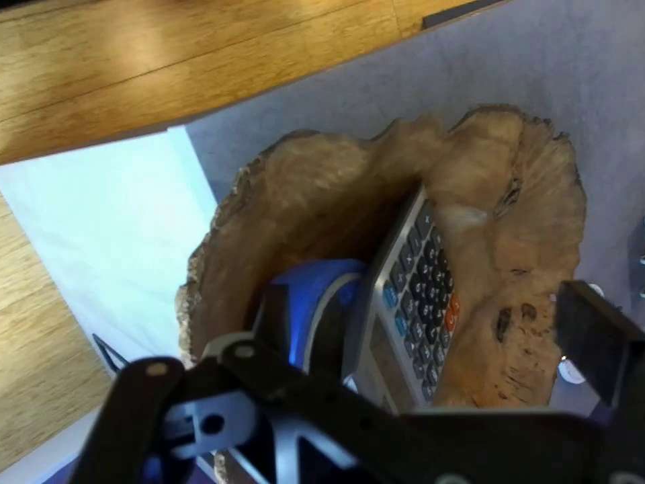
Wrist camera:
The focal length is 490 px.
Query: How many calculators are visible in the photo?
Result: One calculator.
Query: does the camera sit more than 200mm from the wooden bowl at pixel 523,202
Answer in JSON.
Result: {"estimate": true}
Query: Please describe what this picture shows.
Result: A rough-edged wooden bowl holding a calculator and a blue and black object rests on a grey surface beside a white sheet, with parts of a black gripper visible in the foreground.
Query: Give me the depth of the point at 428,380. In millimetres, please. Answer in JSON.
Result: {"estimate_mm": 257}
